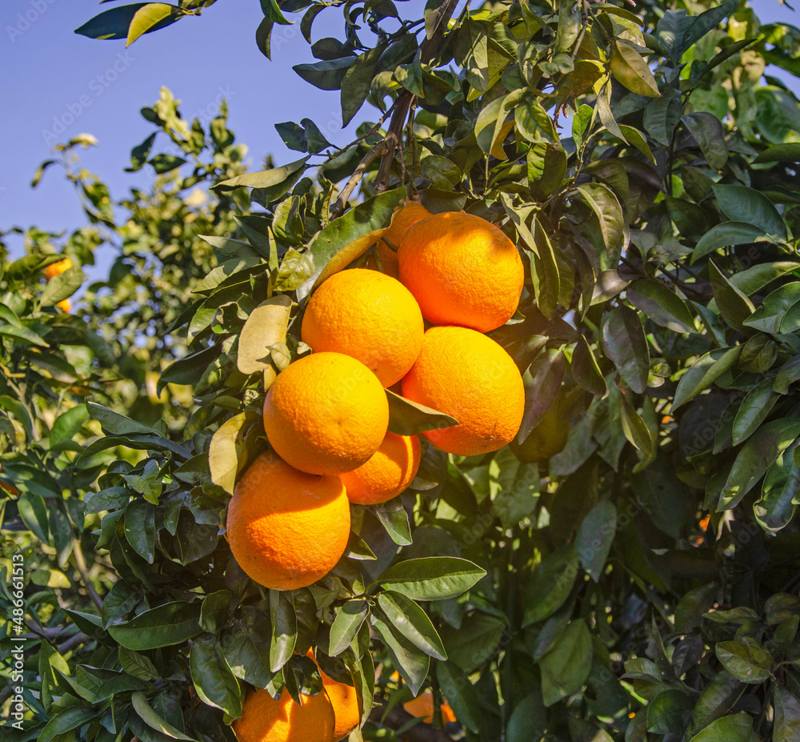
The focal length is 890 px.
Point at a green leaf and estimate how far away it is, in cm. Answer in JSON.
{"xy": [350, 236], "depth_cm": 56.4}
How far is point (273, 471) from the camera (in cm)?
51.3
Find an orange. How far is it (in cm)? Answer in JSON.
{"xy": [287, 523], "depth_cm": 50.0}
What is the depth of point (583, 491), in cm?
79.6
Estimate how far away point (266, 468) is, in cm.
51.5
